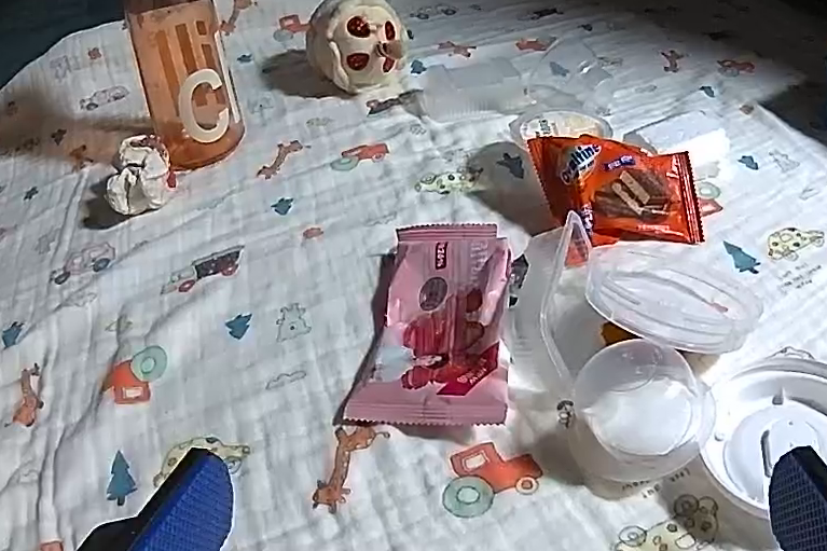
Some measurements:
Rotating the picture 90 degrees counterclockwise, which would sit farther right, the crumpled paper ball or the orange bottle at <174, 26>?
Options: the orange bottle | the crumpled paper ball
the crumpled paper ball
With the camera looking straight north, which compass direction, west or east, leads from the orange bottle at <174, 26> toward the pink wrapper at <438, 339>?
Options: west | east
east
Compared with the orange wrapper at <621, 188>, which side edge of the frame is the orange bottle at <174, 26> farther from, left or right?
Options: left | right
right
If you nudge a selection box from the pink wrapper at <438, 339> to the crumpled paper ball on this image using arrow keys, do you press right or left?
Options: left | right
left
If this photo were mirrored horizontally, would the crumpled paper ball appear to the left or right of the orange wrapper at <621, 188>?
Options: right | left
right
